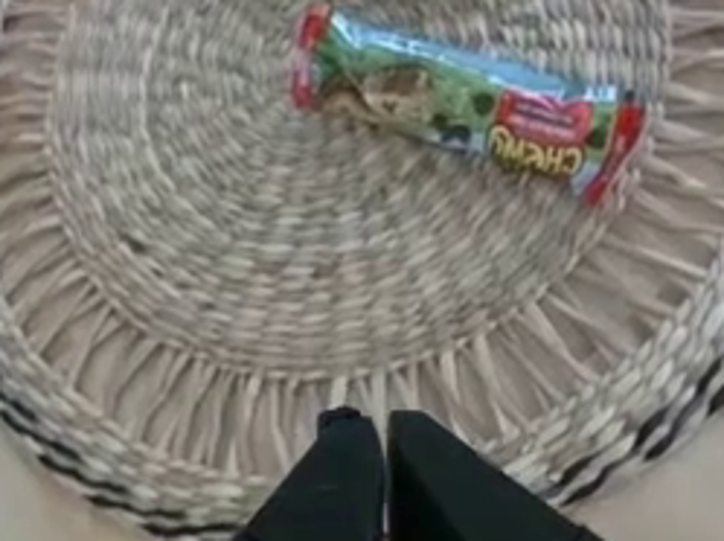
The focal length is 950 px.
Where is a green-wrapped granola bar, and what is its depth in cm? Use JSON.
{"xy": [484, 106], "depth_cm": 31.7}
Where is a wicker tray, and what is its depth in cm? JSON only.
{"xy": [228, 263], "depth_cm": 36.1}
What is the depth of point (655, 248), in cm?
31.4
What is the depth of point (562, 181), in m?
0.324
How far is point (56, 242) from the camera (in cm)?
38.9
